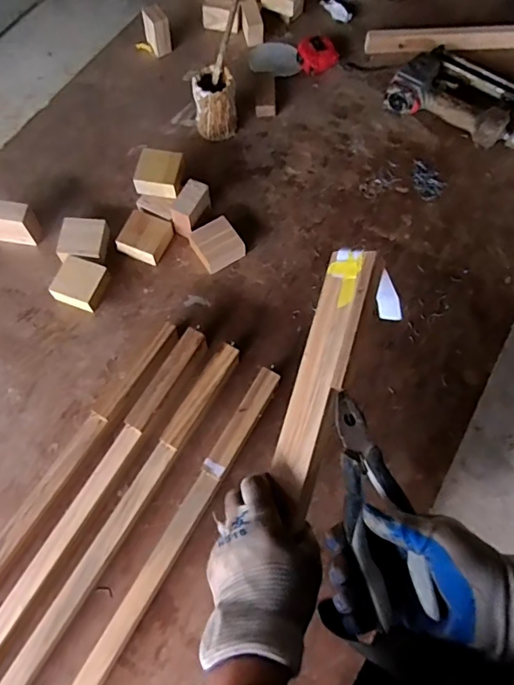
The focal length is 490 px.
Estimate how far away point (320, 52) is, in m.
0.840
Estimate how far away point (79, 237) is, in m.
0.709
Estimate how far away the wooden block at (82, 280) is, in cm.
70.9
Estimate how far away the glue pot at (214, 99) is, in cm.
78.2
